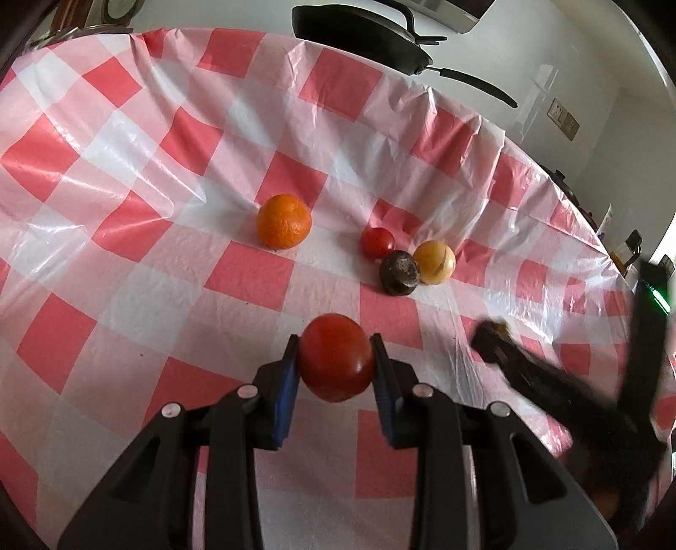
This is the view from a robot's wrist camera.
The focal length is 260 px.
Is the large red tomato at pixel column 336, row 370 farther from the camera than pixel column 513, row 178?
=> No
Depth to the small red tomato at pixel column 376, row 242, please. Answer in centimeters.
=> Approximately 23.6 centimetres
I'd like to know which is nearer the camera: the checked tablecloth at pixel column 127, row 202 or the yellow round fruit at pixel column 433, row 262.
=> The checked tablecloth
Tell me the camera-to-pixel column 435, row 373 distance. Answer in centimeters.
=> Approximately 17.6 centimetres
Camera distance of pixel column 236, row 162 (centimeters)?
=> Approximately 21.3 centimetres
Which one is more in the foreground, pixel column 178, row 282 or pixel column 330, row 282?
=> Pixel column 178, row 282
